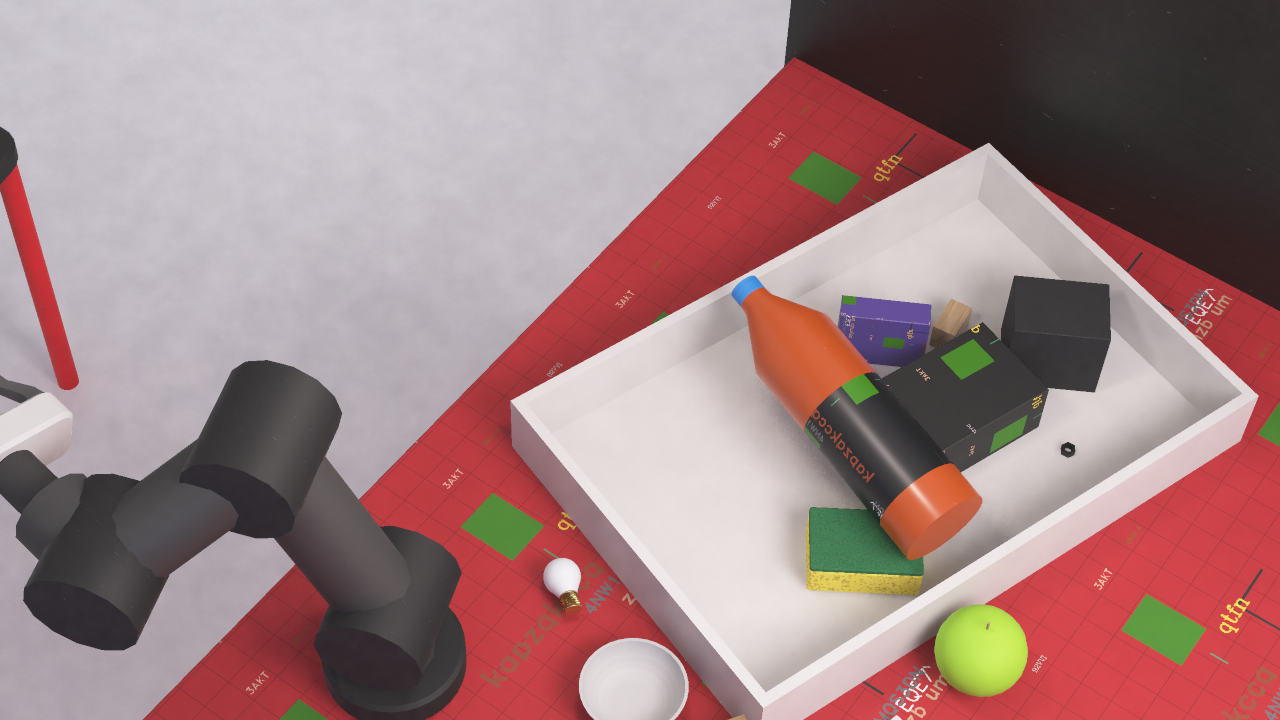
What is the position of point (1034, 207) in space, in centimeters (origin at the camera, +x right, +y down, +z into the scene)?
(40.8, -15.8, 233.6)

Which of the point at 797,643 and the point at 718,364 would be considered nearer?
the point at 797,643

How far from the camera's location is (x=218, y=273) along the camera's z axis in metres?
3.13

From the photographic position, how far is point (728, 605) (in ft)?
6.91

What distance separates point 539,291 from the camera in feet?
10.26

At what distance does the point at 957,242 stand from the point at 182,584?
1089 mm

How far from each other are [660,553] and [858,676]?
0.741ft

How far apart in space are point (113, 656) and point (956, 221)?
1.16 meters

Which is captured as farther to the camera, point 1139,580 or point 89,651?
point 89,651

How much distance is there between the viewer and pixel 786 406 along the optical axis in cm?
212.5

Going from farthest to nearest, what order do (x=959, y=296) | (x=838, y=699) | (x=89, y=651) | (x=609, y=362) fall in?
(x=89, y=651)
(x=959, y=296)
(x=609, y=362)
(x=838, y=699)

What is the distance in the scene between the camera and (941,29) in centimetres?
237.3

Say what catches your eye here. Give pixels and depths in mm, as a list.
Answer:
- box (971, 395): 2182 mm

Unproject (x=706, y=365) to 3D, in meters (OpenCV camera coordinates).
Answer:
(0.067, 0.006, 2.275)

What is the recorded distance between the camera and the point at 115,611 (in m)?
1.79

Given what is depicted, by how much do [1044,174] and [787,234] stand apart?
0.945 ft

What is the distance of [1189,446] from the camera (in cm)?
215.9

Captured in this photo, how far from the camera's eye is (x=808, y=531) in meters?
2.12
